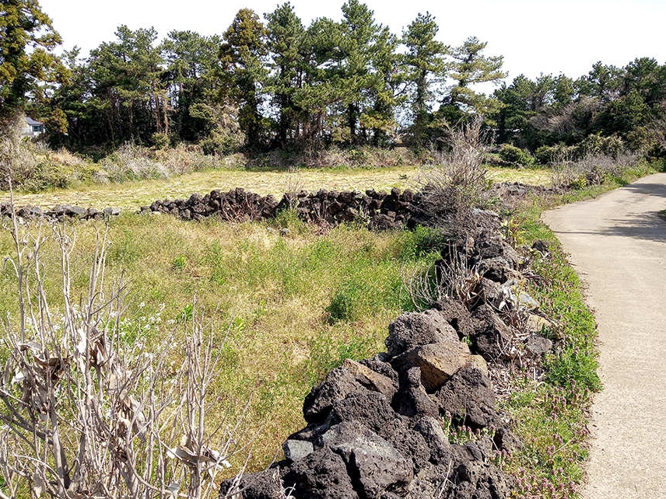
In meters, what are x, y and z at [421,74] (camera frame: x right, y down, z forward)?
(6.20, -12.32, 33.40)

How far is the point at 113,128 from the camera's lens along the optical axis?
113ft

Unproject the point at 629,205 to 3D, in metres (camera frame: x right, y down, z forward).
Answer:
(9.51, -1.41, 15.27)

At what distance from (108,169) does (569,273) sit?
20637 mm

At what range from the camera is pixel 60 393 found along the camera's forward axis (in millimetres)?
3454

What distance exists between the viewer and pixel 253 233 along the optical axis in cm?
1035

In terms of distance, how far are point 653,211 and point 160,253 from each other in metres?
13.8

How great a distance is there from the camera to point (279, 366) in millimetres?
5037

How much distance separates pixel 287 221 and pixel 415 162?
20.9 m

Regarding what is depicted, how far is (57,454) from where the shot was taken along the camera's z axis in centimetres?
161

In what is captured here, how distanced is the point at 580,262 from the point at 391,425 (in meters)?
6.77

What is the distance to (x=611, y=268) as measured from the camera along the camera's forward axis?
8.02 metres

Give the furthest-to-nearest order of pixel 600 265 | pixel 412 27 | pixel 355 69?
1. pixel 412 27
2. pixel 355 69
3. pixel 600 265

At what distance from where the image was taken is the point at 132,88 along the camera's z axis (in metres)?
31.4

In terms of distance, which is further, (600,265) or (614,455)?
(600,265)

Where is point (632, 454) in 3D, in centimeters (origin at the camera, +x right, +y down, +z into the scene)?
(224, 153, 359)

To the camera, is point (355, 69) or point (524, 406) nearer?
point (524, 406)

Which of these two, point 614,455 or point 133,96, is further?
point 133,96

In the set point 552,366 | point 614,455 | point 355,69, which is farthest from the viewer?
point 355,69

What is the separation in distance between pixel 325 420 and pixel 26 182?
65.8ft

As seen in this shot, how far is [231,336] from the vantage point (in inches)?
221

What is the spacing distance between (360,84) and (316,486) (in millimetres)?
26414

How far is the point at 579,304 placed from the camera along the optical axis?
5.92m
